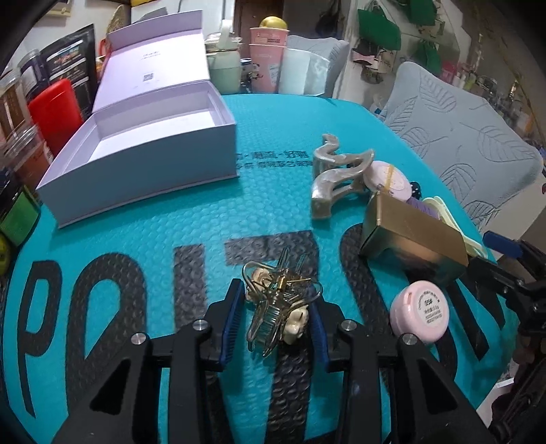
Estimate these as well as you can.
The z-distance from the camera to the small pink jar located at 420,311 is 11 cm.
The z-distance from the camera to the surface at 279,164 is 22 cm.
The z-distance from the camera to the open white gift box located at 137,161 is 15 cm.
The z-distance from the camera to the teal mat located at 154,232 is 15 cm.
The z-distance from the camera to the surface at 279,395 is 9 cm.
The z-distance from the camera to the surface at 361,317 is 13 cm.
